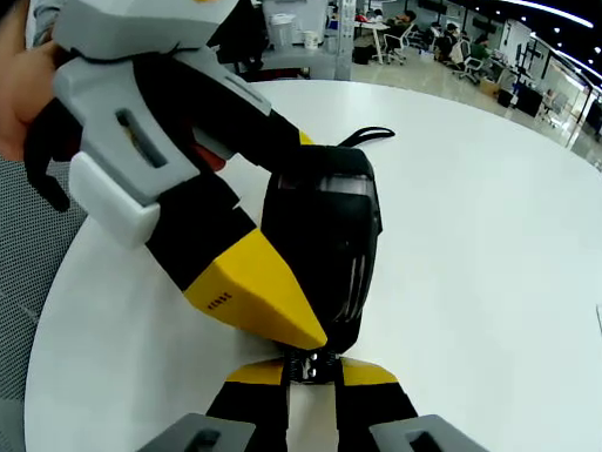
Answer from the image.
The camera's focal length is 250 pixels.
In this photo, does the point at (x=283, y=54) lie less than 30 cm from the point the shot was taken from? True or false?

False

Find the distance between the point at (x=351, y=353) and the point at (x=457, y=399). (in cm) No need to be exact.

Approx. 7 cm

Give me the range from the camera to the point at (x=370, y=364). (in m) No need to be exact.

Approx. 0.09 m

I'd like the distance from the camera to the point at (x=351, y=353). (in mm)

Approx. 123 mm

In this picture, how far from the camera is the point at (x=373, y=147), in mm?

Approx. 255 mm

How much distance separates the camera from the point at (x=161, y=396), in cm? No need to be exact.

Approx. 10 cm

